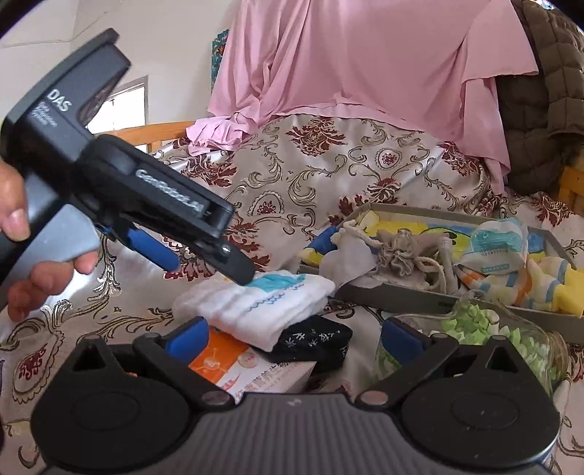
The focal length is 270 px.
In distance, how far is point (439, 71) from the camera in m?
0.723

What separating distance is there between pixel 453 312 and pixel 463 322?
12mm

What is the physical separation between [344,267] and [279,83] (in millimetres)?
925

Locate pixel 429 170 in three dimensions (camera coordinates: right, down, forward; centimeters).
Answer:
(28.9, -17.9, 51.5)

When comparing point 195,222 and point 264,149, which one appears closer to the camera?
point 195,222

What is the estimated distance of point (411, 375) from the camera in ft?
0.211

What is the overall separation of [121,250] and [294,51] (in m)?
0.992

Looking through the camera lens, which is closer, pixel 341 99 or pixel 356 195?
pixel 356 195

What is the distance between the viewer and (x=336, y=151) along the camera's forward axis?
0.594 m

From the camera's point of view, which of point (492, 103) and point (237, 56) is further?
point (237, 56)

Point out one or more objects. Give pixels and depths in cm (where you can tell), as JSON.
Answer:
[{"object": "orange-and-white box", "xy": [251, 364], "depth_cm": 16.8}, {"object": "pink sheet", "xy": [365, 57], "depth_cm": 79.0}, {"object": "cloth", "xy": [256, 303], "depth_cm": 18.7}, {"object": "grey drawstring bag", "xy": [402, 255], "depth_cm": 25.6}, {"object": "brown quilt", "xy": [540, 91]}, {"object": "black pouch", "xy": [313, 339], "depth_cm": 19.3}]

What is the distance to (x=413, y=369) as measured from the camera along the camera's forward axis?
67 millimetres

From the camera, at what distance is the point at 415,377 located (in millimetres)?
63

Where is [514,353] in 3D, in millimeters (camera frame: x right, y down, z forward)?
(72, 33, 63)

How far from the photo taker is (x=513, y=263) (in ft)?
0.680

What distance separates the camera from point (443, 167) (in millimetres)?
520

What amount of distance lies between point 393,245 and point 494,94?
2.174 ft

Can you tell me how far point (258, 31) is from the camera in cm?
87.5
